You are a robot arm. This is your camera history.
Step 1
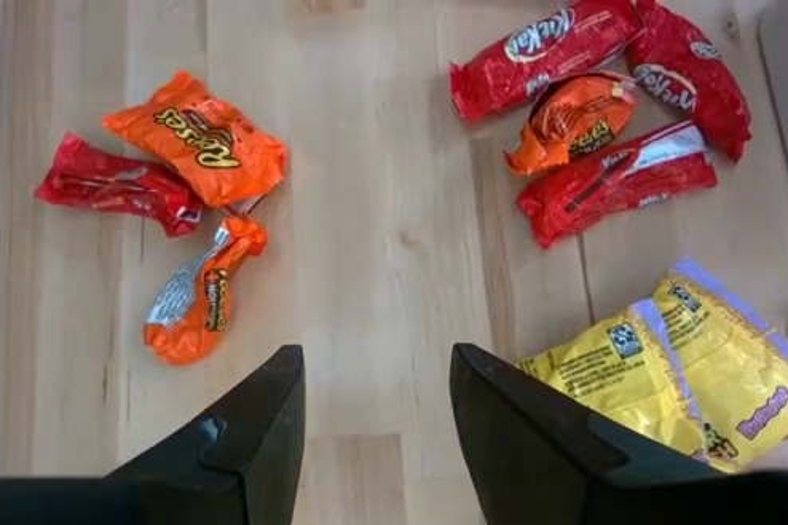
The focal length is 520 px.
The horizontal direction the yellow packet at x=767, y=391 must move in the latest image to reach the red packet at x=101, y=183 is left.
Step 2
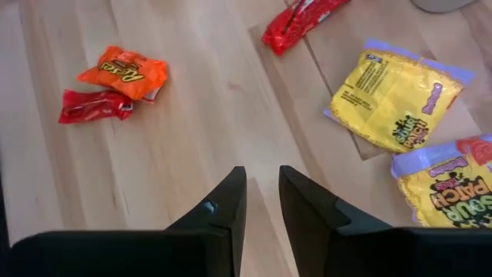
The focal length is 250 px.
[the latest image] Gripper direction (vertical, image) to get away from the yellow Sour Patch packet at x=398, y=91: down.
